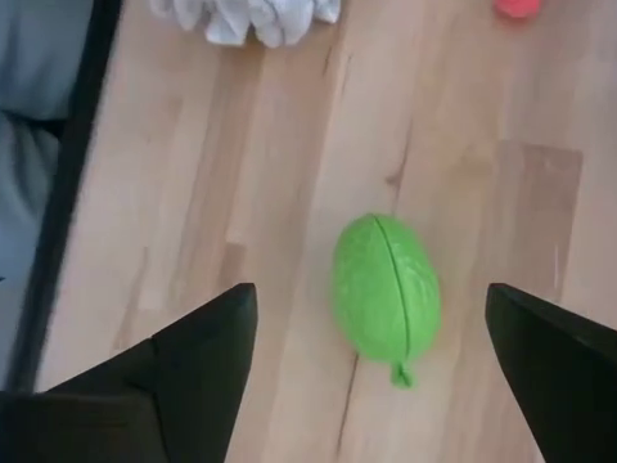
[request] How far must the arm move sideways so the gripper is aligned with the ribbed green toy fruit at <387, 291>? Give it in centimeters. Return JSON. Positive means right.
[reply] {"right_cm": 1.3}
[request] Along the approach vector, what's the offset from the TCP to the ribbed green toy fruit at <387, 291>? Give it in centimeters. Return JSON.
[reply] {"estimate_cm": 7.3}
